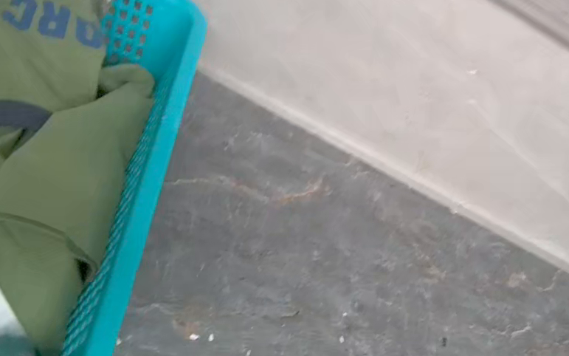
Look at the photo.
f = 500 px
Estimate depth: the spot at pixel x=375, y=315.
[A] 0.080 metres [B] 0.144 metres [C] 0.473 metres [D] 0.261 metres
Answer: C
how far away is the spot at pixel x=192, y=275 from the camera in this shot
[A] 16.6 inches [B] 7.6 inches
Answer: A
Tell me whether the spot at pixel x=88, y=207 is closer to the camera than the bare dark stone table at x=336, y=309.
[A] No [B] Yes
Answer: B
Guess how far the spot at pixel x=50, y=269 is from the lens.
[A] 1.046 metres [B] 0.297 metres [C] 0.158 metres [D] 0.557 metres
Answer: B
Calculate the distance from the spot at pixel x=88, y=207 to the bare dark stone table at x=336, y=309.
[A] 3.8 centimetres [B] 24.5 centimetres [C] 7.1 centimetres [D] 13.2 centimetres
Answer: B
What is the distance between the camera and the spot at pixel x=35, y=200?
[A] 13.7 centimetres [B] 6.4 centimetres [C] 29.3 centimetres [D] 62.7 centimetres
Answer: C
